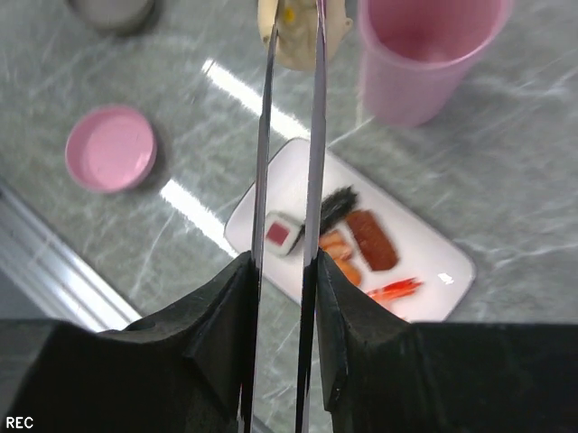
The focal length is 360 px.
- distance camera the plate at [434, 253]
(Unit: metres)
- 0.380m
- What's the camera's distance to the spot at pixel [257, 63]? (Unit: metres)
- 0.440m
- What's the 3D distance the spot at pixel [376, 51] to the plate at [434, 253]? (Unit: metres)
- 0.217m
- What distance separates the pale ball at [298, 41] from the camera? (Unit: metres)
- 0.188m
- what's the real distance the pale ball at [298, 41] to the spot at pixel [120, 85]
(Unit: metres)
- 0.376m
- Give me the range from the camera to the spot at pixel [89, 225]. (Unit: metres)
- 0.473m
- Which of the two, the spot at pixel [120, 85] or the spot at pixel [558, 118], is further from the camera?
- the spot at pixel [120, 85]
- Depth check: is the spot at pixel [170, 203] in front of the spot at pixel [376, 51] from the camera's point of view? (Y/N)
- N
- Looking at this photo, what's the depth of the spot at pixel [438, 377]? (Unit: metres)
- 0.031m
